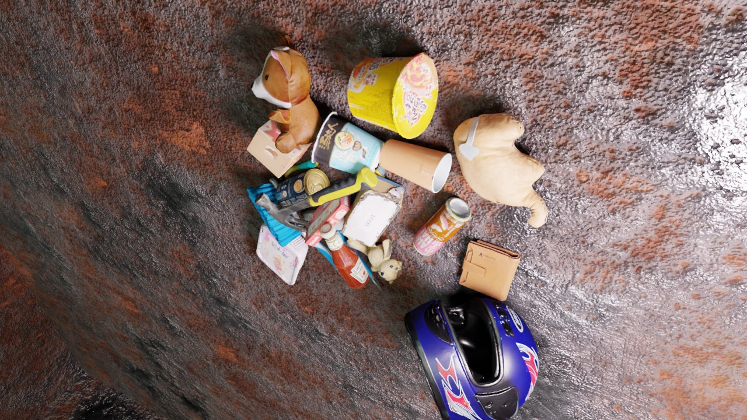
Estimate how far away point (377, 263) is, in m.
1.203
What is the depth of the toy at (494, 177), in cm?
92.8
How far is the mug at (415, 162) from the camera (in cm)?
101.4
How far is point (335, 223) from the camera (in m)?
1.260
